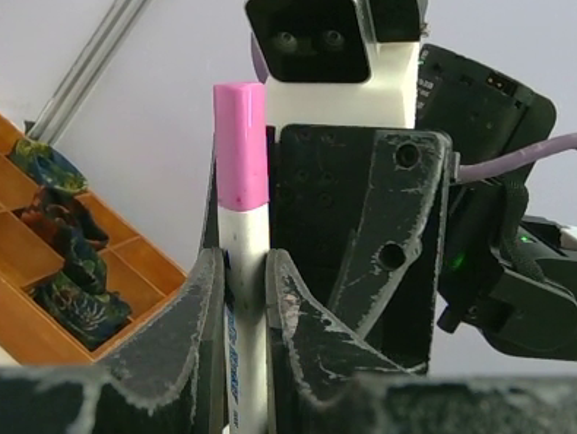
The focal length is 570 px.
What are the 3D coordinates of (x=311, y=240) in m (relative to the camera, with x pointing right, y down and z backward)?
(0.008, 0.008, -0.207)

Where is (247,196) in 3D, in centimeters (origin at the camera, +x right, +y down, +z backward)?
(-1.0, -0.5, -13.5)

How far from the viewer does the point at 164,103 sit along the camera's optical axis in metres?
0.847

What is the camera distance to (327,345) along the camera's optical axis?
0.284 feet

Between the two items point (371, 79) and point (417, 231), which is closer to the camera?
point (417, 231)

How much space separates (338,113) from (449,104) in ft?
0.219

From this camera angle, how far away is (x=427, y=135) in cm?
17.9

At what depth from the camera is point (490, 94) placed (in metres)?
0.250

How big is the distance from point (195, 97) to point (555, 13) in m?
0.488

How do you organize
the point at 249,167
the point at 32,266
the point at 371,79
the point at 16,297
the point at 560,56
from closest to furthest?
the point at 249,167 < the point at 371,79 < the point at 16,297 < the point at 32,266 < the point at 560,56

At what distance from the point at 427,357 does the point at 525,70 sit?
618 millimetres

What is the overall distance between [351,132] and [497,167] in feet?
0.308

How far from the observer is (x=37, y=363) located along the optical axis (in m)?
0.459

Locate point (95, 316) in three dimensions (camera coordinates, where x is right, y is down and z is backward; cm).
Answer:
(-16.6, 8.5, -48.5)

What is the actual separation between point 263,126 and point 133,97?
2.556 feet

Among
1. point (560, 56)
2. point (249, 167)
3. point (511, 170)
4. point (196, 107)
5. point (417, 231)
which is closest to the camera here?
point (249, 167)

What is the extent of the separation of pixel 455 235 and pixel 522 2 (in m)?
0.545

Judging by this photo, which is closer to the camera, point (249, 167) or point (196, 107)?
point (249, 167)

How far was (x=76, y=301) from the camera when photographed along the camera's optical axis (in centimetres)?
48.2

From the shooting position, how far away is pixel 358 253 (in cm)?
17.4

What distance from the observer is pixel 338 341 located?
8.9cm

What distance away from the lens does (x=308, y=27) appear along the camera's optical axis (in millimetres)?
195

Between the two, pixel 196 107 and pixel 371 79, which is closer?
pixel 371 79
